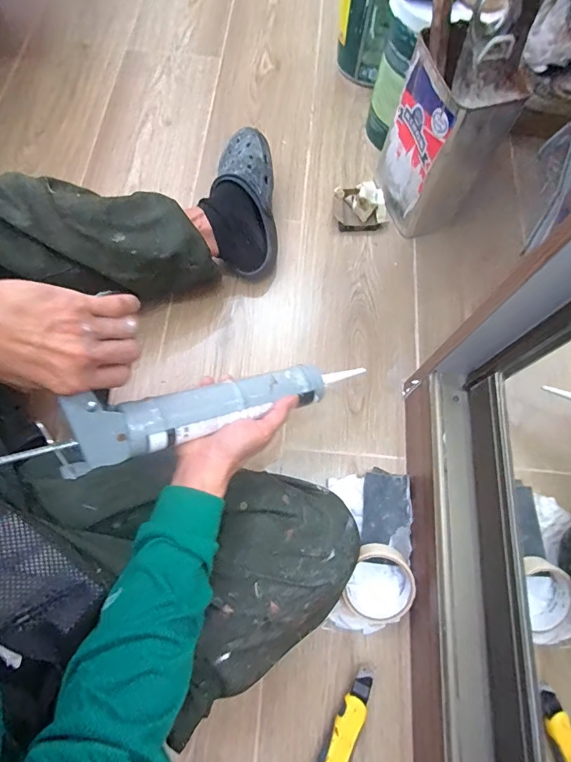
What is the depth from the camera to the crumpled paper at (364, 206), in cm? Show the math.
Edge pixels: (332, 211), (387, 212)
True size across the view ≈ 9.8 cm
Apparent size = √((387 − 332)² + (212 − 211)²) = 55 px
Focal length ≈ 400 px
Distance from the camera = focal length × true size ÷ apparent size = 400 × 9.8 ÷ 55 = 71.3 cm
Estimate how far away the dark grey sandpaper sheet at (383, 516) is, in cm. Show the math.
Edge pixels: (408, 478), (406, 561)
True size across the view ≈ 11.1 cm
Apparent size = √((408 − 406)² + (561 − 478)²) = 83 px
Distance from the camera = focal length × true size ÷ apparent size = 400 × 11.1 ÷ 83 = 53.5 cm
